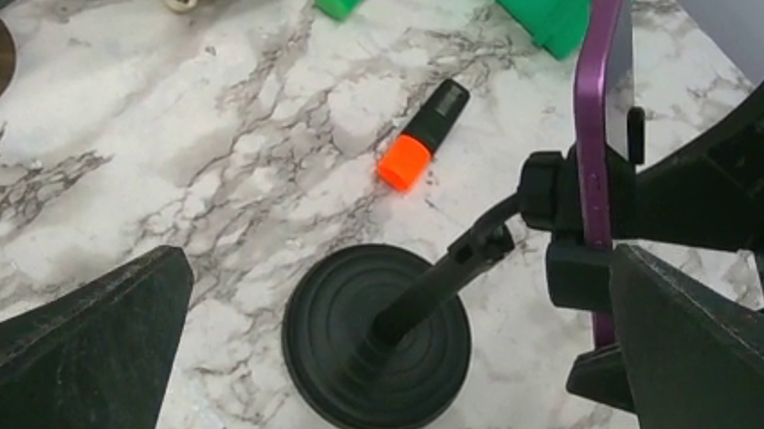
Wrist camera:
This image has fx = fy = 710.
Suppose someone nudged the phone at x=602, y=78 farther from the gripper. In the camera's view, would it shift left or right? Right.
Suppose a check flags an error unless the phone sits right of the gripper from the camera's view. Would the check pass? Yes.
